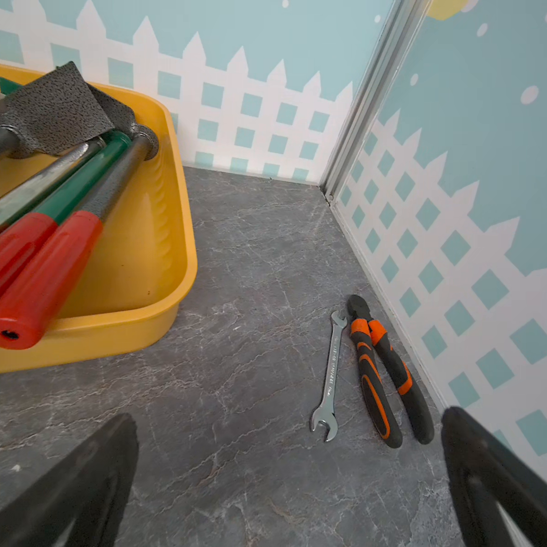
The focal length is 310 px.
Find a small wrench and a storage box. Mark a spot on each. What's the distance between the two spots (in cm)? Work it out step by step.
Small wrench: at (331, 375), depth ≈ 29.9 cm
Storage box: at (158, 265), depth ≈ 32.1 cm
Difference across the image ≈ 20.4 cm
Depth difference = 32.1 - 29.9 = 2.2 cm
Total distance = √(difference across the image² + depth difference²) = √(20.4² + 2.2²) = 20.5 cm
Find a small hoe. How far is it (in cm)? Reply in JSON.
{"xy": [54, 111], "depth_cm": 34.9}
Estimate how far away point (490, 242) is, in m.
0.332
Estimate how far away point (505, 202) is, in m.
0.318
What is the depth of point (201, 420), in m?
0.239
